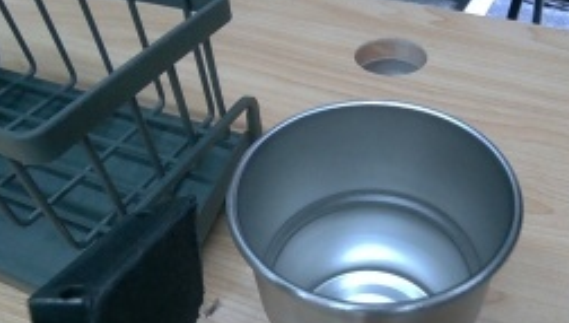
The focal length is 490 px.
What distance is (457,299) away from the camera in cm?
10.2

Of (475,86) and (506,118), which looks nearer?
(506,118)

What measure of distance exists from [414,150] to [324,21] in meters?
0.249

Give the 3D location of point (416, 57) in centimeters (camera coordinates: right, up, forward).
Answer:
(9.5, 7.4, 34.8)

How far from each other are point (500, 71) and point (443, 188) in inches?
7.51

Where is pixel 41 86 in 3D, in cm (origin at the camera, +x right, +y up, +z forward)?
(-11.6, 3.5, 25.8)

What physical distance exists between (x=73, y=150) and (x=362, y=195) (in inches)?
5.45

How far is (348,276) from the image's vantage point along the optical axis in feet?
0.636

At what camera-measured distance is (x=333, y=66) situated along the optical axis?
1.101 feet

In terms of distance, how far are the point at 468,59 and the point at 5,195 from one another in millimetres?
277

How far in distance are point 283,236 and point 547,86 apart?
219mm

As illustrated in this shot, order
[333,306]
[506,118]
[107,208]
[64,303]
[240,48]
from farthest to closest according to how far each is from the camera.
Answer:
[240,48]
[506,118]
[107,208]
[333,306]
[64,303]

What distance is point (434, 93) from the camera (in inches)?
11.81

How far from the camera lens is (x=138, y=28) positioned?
21.2 cm

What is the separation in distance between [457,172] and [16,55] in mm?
348

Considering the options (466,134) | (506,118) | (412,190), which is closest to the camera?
(466,134)

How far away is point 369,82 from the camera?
316mm

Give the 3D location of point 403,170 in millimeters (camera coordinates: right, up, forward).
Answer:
(41, -3, 164)

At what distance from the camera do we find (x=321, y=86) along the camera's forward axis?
0.318 metres

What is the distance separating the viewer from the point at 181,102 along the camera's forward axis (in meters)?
0.176

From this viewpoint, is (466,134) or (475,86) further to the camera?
(475,86)

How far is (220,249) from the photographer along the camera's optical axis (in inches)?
8.91

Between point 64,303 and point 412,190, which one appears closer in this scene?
point 64,303
